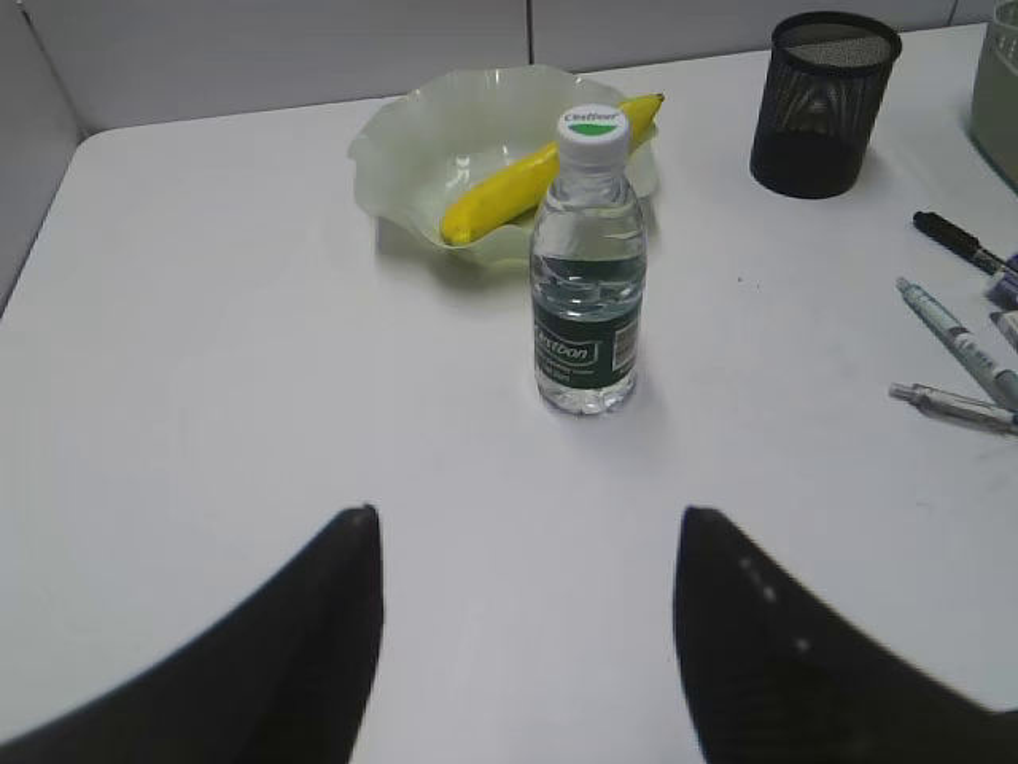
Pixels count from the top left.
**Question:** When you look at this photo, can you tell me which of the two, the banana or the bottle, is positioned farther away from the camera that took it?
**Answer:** the banana

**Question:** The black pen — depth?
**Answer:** 53.3 cm

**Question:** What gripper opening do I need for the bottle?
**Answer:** 5.5 cm

